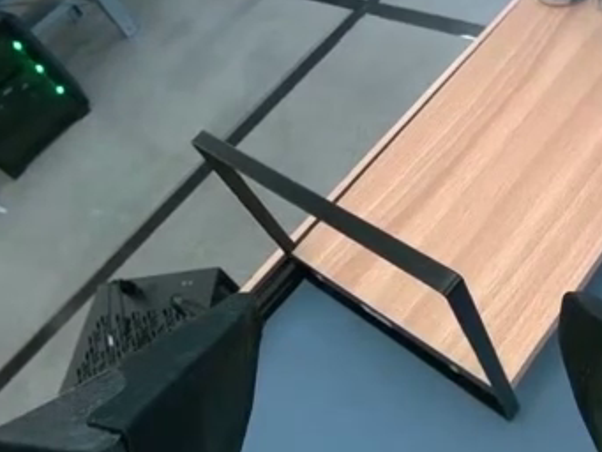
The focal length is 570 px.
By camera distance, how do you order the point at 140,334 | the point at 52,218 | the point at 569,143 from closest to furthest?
the point at 569,143 → the point at 140,334 → the point at 52,218

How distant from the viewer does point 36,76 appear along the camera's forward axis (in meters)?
2.07

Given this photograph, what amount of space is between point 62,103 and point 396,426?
2080 millimetres

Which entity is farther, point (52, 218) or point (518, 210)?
point (52, 218)

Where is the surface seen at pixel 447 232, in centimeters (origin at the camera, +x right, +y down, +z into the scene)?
(11.0, 0.5, 41.7)

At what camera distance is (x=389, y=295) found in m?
0.41

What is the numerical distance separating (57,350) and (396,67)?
4.039 feet

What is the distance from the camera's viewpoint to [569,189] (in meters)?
0.40

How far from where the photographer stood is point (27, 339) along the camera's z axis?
1.65 metres

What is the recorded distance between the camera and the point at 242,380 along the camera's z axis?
96 mm

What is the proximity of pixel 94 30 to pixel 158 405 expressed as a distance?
9.612ft

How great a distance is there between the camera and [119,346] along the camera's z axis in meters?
0.87

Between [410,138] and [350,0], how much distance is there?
1.69 meters

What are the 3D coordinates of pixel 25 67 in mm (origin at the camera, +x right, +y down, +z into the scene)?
(-929, -539, 2032)

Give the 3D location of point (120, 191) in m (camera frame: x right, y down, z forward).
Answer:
(-0.566, -0.110, 1.885)

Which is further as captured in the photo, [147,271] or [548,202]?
[147,271]

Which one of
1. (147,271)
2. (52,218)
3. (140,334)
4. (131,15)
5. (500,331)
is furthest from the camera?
(131,15)

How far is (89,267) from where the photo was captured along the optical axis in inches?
68.05

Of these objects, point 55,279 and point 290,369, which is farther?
point 55,279

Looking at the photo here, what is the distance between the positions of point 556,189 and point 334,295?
0.643ft

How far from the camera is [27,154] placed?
2.16 metres

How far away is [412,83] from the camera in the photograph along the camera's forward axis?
1619mm

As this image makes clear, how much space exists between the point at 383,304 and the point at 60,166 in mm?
1954
